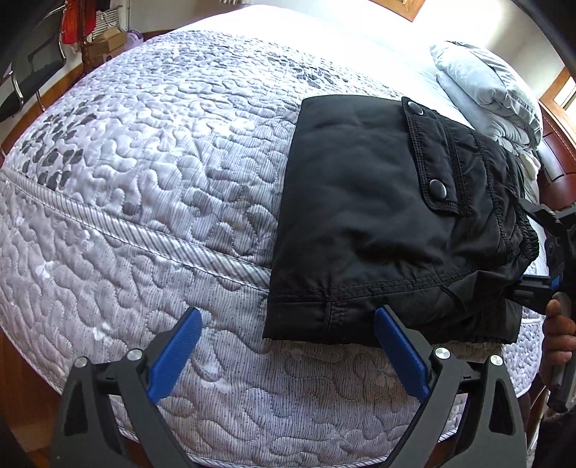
Give me the range from the camera to the spot at (174,149).
1. 0.597 m 2. 0.166 m 3. 0.315 m
2.
Give me the range from the camera to the spot at (390,291).
1. 0.122 m 2. 0.200 m 3. 0.075 m
1.
Give me the range from the camera to the spot at (235,338).
1. 0.080 m 2. 0.129 m
2.
Give me the range from the camera to the spot at (143,200).
1. 0.243 m 2. 0.695 m 3. 0.144 m 4. 0.411 m
3.
Give me the range from the camera to the spot at (300,160).
1. 0.091 m 2. 0.161 m
2.
Give me the range from the camera to the spot at (345,81).
1. 0.628 m 2. 0.361 m
2.
How far off is the spot at (327,85) from whoever took this picture?
1. 0.527 m 2. 0.195 m 3. 0.321 m 4. 0.867 m
3.
